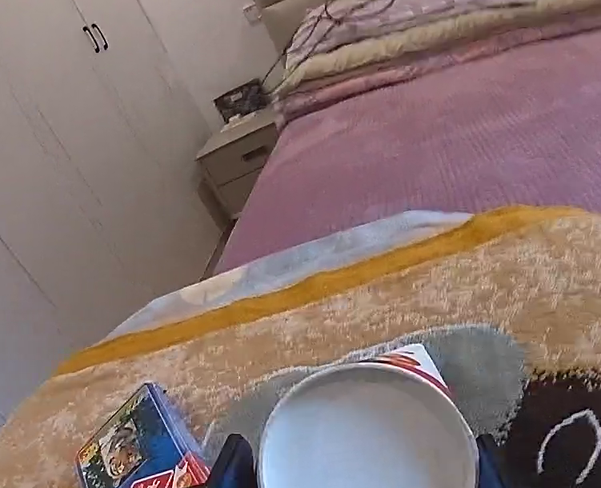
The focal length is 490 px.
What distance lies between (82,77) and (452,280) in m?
1.620

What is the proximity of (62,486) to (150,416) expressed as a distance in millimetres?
87

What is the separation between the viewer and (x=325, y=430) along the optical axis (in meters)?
0.104

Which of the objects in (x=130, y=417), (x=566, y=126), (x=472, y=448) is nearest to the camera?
(x=472, y=448)

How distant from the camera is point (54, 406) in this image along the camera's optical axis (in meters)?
0.299

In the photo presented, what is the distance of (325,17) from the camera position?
1377mm

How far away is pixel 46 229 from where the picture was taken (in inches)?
46.90

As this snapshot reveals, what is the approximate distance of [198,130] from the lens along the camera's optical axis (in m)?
2.124

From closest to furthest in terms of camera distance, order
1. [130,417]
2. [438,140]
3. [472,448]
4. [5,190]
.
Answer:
[472,448]
[130,417]
[438,140]
[5,190]

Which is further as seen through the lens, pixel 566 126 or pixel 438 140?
pixel 438 140

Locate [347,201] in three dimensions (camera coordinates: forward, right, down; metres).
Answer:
(0.792, 0.075, -0.070)

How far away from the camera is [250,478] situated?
0.106 metres

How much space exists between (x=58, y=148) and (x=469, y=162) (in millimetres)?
1147

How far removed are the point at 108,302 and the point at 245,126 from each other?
3.121ft

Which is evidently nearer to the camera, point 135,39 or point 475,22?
point 475,22

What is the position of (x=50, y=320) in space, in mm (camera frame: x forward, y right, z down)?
(1119, -635, 165)

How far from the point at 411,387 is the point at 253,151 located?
1843 mm

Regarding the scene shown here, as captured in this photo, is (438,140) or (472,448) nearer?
(472,448)

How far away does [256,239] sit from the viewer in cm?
84.0

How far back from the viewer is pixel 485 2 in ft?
3.832

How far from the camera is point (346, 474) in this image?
0.323 feet

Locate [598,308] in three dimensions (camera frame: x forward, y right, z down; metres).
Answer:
(0.154, 0.107, 0.020)

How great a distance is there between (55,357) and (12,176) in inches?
18.83
